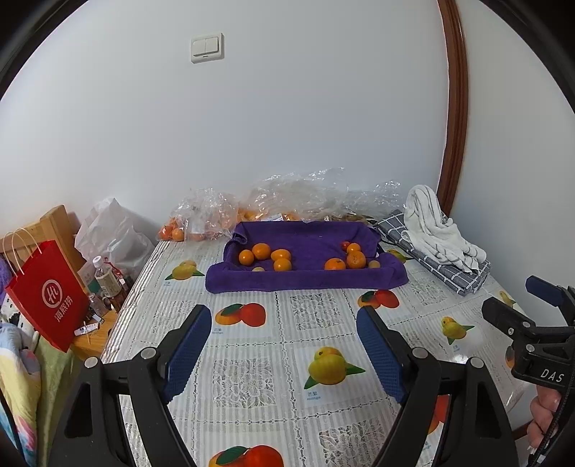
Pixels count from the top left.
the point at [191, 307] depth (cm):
35.7
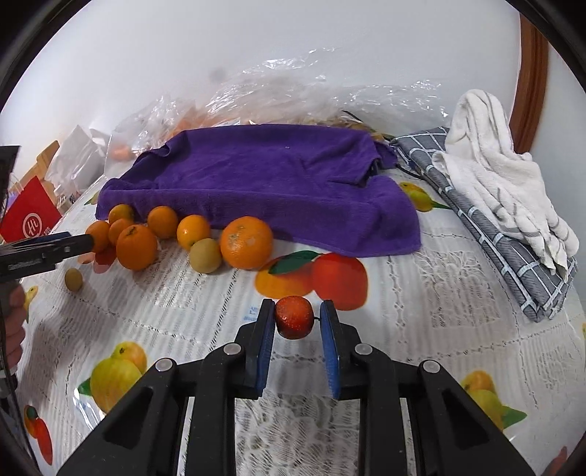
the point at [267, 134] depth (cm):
32.2
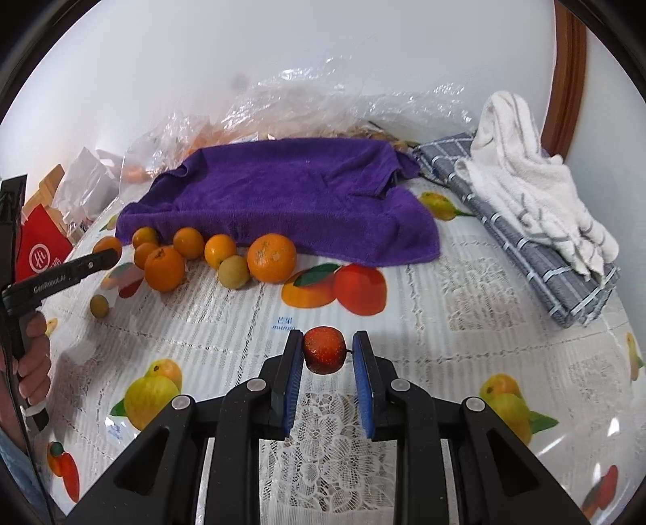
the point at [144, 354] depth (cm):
15.6
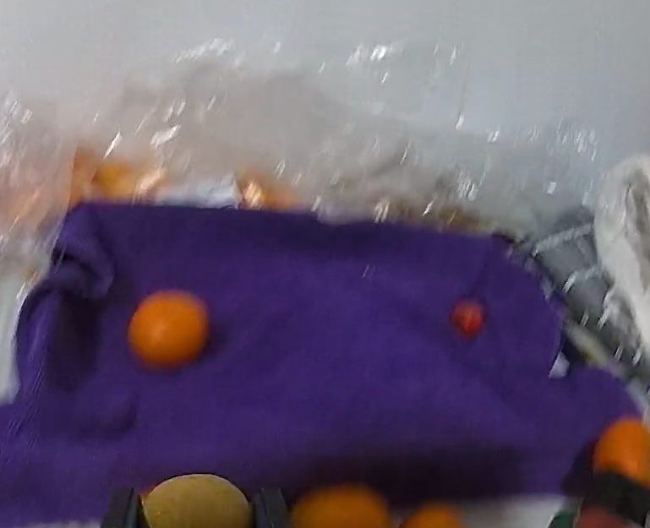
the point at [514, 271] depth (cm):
39.7
